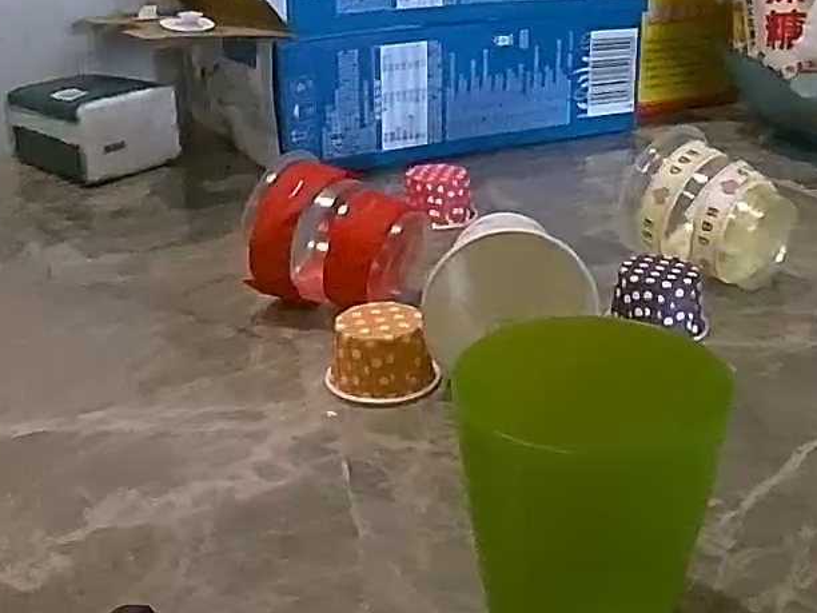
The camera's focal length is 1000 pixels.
Input: Suppose the white paper cup at x=502, y=274 is centered in the frame; which way should the camera turn to center the orange dotted cup at x=375, y=363 instead, right or left?
Output: Left
Input: The arm nudges the white paper cup at x=502, y=274 directly toward the orange dotted cup at x=375, y=363. In which image direction does the white paper cup at x=502, y=274 move, left or right?
Output: Left
